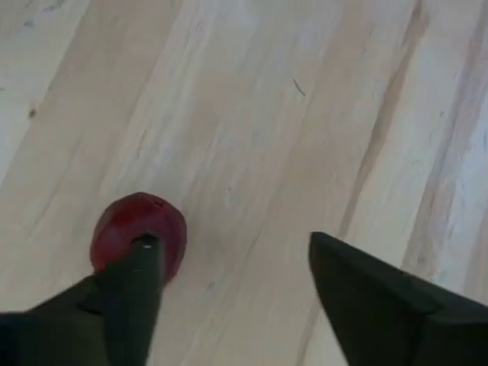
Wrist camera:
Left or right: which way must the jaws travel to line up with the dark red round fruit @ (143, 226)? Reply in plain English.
Horizontally, the dark red round fruit @ (143, 226) is offset from the gripper to the left.
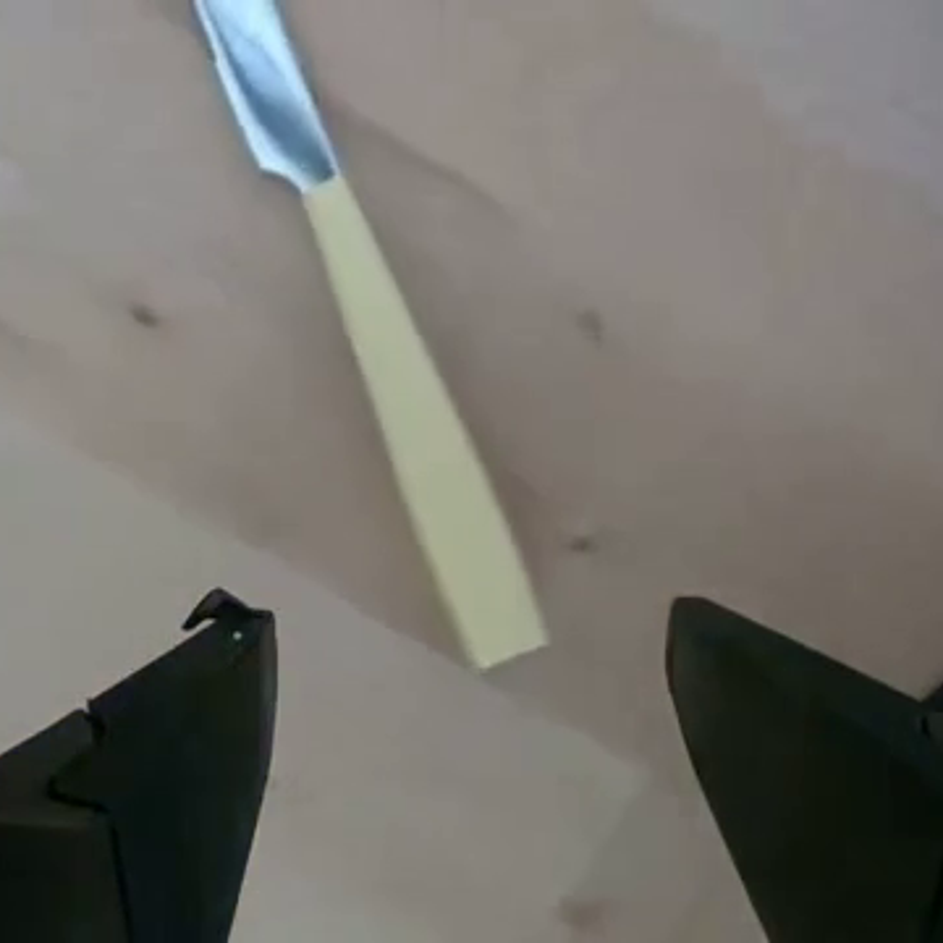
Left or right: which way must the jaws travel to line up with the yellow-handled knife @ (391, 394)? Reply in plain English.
Horizontally, the yellow-handled knife @ (391, 394) is offset from the gripper to the left.
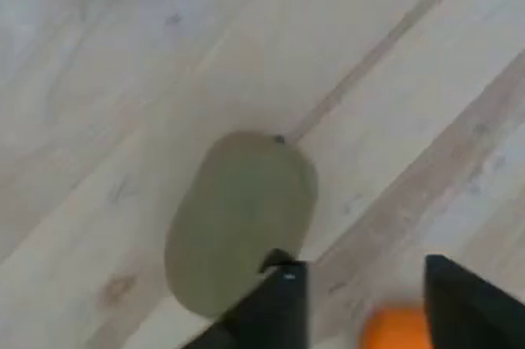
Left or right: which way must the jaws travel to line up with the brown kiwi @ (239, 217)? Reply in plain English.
Horizontally, the brown kiwi @ (239, 217) is offset from the gripper to the left.
